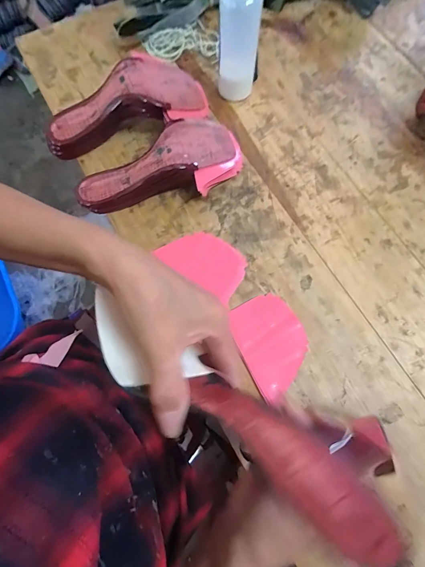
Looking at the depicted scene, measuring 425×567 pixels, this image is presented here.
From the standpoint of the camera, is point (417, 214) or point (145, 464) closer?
point (145, 464)

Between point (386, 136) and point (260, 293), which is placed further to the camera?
point (386, 136)

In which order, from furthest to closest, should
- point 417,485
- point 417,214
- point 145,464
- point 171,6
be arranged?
point 171,6, point 417,214, point 417,485, point 145,464

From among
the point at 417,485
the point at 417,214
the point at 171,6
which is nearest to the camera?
the point at 417,485

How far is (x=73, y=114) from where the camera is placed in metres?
0.446

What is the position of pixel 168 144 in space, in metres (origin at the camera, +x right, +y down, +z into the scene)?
(-0.060, -0.189, 0.404)

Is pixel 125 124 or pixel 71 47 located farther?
pixel 71 47

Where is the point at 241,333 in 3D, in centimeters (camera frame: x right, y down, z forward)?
(3.9, 6.5, 39.0)

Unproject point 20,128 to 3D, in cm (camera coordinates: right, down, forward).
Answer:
(-83.0, -66.9, 128.5)

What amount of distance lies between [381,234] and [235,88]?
0.339 m

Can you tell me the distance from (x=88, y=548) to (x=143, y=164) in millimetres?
405

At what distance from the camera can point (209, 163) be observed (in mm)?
427

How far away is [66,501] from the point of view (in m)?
0.179

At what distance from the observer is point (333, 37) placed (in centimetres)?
56.6

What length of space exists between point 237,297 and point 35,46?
0.589 metres

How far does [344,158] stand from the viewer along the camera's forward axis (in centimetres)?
48.7

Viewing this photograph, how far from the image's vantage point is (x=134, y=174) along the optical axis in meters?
0.425

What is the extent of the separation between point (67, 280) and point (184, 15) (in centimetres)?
87.7

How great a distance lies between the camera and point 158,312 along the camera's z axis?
0.200 meters

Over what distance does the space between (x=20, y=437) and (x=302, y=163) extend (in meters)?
0.492

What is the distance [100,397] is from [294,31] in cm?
71.8

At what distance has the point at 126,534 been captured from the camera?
8.28 inches

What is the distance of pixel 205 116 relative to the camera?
18.55 inches
